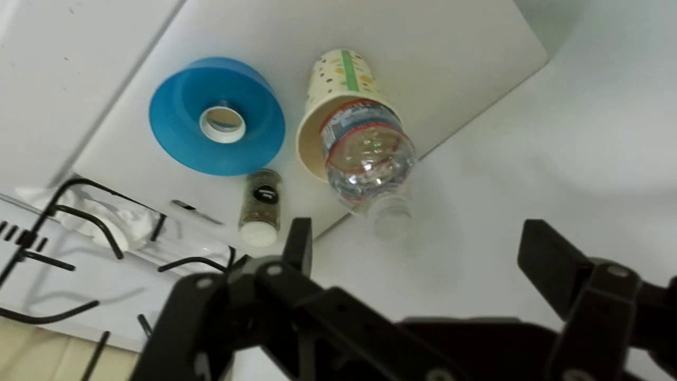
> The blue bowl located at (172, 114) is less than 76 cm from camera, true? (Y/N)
Y
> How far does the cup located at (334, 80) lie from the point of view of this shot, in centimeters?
29.4 cm or so.
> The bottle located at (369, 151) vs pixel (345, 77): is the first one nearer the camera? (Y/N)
Y
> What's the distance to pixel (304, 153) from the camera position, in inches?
Pixel (304, 153) sits about 11.4 in away.
